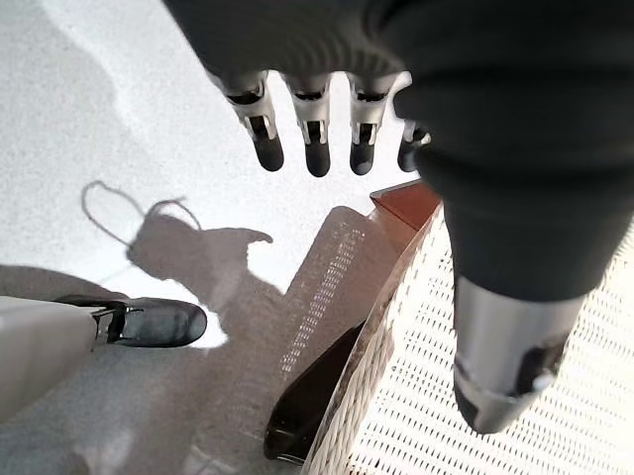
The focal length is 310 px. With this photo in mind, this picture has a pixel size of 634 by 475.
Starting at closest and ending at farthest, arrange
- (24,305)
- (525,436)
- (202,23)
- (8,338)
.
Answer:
1. (202,23)
2. (8,338)
3. (24,305)
4. (525,436)

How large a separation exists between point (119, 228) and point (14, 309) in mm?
267

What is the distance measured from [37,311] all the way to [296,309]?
0.351 m

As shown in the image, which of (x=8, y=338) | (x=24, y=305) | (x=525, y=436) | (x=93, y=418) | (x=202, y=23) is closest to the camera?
(x=202, y=23)

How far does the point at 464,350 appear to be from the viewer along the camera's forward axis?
0.080 meters

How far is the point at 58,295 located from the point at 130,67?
1.178 feet

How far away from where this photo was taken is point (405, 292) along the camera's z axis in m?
0.230

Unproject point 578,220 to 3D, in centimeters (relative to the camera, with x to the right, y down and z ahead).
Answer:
(4.2, -0.6, 5.1)

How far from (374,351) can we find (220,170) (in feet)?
1.391

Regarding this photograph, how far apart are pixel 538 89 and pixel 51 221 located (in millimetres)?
559

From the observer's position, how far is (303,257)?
556 mm

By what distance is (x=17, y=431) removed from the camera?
1.254ft

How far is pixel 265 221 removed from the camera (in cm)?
53.9

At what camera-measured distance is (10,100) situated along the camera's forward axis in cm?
42.2

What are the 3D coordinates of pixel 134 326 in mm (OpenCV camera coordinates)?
(-252, 94, 415)

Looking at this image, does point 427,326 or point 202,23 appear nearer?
point 202,23

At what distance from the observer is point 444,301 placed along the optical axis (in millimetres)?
295

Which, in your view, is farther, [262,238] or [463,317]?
[262,238]

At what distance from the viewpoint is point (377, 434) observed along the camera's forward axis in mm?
258

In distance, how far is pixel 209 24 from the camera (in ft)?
0.222

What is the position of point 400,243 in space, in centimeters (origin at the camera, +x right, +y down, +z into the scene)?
(16.3, -2.4, 65.6)

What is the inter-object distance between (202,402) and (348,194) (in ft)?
1.439

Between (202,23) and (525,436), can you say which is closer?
(202,23)
